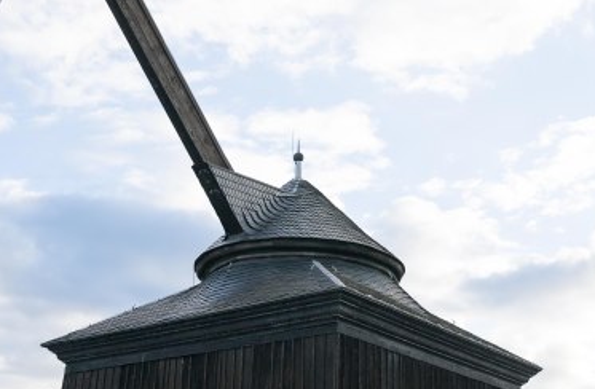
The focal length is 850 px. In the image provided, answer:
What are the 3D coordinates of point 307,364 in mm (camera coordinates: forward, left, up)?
(17167, -198, -3451)

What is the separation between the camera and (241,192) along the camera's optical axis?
22700 mm

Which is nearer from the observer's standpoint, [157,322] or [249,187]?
[157,322]

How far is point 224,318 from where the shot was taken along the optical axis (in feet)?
60.8

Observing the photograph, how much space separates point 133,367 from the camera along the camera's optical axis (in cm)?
2007

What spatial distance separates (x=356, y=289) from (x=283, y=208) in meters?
5.55

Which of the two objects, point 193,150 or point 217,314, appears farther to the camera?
point 193,150

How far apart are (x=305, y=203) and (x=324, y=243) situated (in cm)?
235

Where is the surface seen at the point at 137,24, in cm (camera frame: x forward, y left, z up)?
(2121, 390, 415)

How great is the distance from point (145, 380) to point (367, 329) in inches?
217

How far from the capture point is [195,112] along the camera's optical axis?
2194 cm

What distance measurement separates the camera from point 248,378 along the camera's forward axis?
17.9 m

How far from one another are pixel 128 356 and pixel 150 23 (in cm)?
820

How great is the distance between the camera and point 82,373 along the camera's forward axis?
69.0 feet

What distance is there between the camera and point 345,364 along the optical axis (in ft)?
55.8

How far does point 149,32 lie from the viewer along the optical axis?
21.4 metres

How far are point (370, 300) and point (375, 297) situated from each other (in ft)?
2.50

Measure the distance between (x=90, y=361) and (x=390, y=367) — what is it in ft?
24.9

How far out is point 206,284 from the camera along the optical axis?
21.7 metres

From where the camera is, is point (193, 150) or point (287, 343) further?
point (193, 150)

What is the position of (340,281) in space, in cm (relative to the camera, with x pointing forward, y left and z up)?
(1817, -93, -187)
